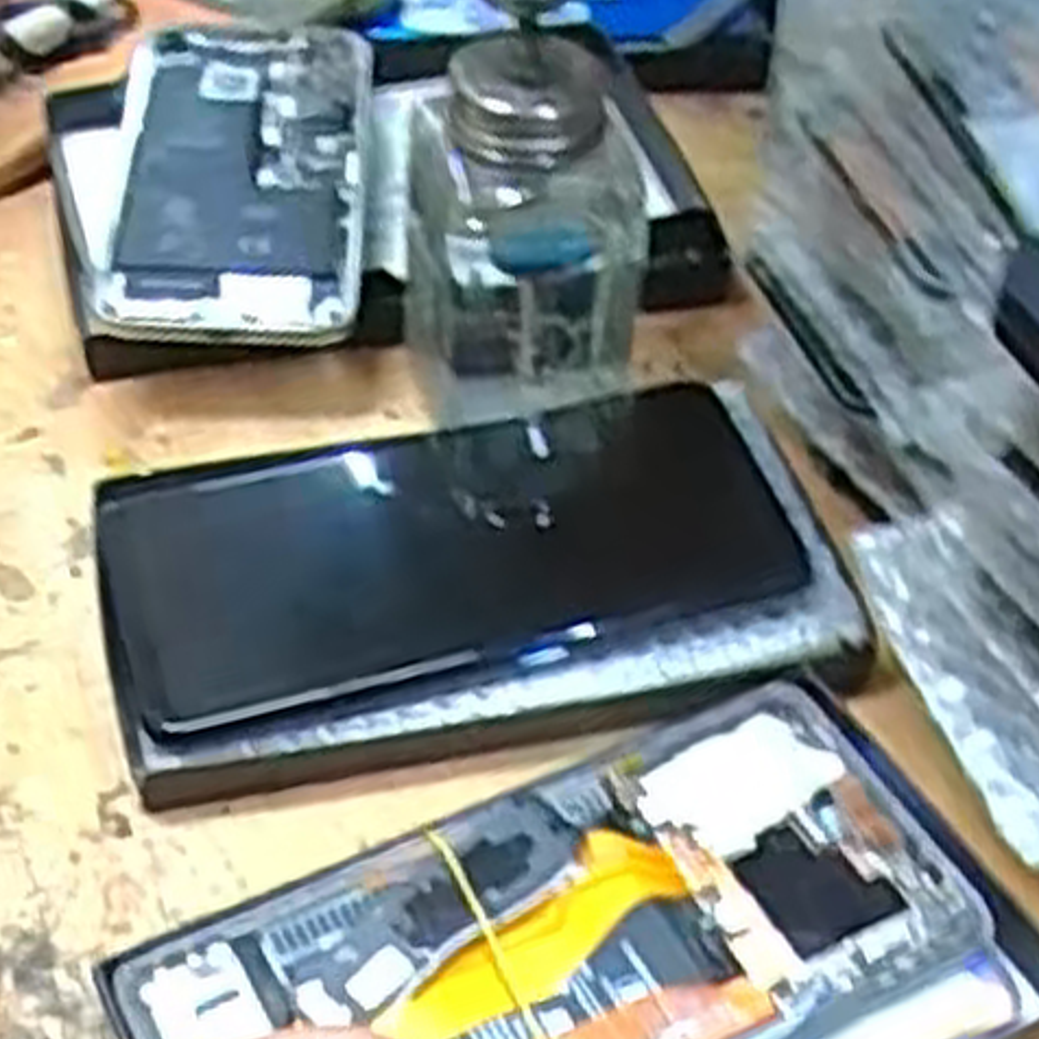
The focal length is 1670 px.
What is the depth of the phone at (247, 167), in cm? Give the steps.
Opposite edges: (231, 27), (231, 346)
True span across the line of sight ≈ 9.4 cm
Apparent span = 346 - 27 = 319 px
Distance from the camera = focal length · true span / apparent span = 1670 · 9.4 / 319 = 49.2 cm
